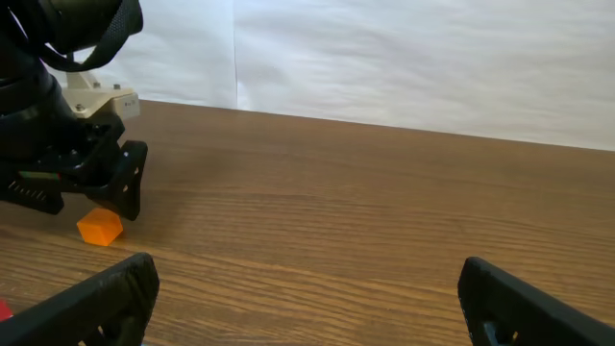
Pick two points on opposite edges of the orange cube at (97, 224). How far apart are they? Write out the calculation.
Actual size ≈ 3.7 cm
Edges: (87, 214), (114, 241)
Apparent size = √((114 - 87)² + (241 - 214)²) = 38 px
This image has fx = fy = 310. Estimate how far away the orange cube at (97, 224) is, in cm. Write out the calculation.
Depth = focal length × actual size / apparent size = 310 × 3.7 / 38 = 30.2 cm
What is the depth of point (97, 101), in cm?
27.3
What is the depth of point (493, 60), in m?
0.521
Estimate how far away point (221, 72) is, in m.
0.604
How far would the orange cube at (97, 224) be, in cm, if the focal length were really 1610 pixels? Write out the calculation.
Depth = focal length × actual size / apparent size = 1610 × 3.7 / 38 = 156.8 cm
